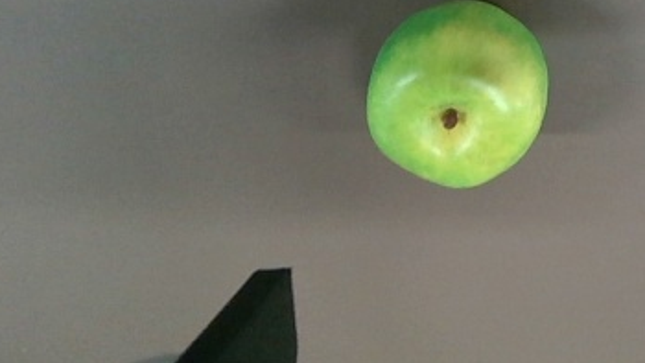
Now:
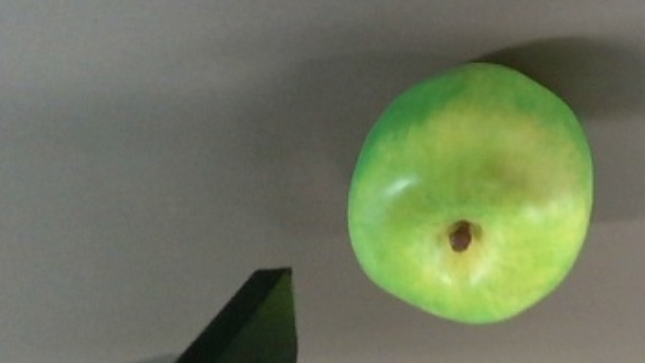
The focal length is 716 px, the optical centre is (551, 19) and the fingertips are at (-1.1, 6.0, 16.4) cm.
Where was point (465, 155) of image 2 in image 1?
[459, 58]
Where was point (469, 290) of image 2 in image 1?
[452, 158]
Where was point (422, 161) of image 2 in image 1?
[428, 60]
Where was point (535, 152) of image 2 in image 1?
[508, 61]
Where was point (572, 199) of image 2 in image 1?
[532, 98]
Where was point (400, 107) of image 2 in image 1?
[410, 24]
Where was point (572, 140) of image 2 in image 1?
[535, 58]
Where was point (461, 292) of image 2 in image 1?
[447, 159]
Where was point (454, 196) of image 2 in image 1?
[448, 87]
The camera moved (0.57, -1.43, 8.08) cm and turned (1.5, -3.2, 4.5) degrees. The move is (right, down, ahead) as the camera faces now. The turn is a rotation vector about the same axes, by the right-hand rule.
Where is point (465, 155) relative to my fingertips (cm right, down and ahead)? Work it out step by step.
Same point in image 1: (459, 58)
Lens distortion: small
With the camera's turn undone = (459, 58) rotated by (-1.5, 3.2, -4.5) degrees = (503, 82)
Parallax in y = 82 − 155 = -73 px
Pixels from centre = 82 − 19 = 63 px
Depth = (focal length × move down − pixels from centre × move ahead) ÷ parallax = (716 × (-1.43) − 63 × 8.08) ÷ (-73) = (-1023.88 − 509.04) ÷ (-73) = -1532.92 ÷ (-73) = 21.0 cm
Right of the camera = (x − centre x) × depth ÷ focal length = (465 − 551) × 21.0 ÷ 716 = -2.5 cm
Down from the camera = (y − centre y) × depth ÷ focal length = (155 − 19) × 21.0 ÷ 716 = 4.0 cm
From the fingertips = (right, down, depth) − fingertips = (-2.5, 4.0, 21.0) − (-1.1, 6.0, 16.4) = (-1.4, -2.0, 4.6) cm
Would closing now pinch that exact spot? no
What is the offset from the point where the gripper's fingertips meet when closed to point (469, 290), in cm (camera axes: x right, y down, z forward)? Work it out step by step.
Same point in image 1: (452, 158)
Lens distortion: small
With the camera's turn undone = (452, 158) rotated by (-1.5, 3.2, -4.5) degrees = (504, 182)
Parallax in y = 182 − 290 = -108 px
Pixels from centre = 182 − 19 = 163 px
Depth = (focal length × move down − pixels from centre × move ahead) ÷ parallax = (716 × (-1.43) − 163 × 8.08) ÷ (-108) = (-1023.88 − 1317.04) ÷ (-108) = -2340.92 ÷ (-108) = 21.7 cm
Right of the camera = (x − centre x) × depth ÷ focal length = (469 − 551) × 21.7 ÷ 716 = -2.5 cm
Down from the camera = (y − centre y) × depth ÷ focal length = (290 − 19) × 21.7 ÷ 716 = 8.2 cm
From the fingertips = (right, down, depth) − fingertips = (-2.5, 8.2, 21.7) − (-1.1, 6.0, 16.4) = (-1.4, 2.2, 5.3) cm
Would closing now pinch that exact spot? no
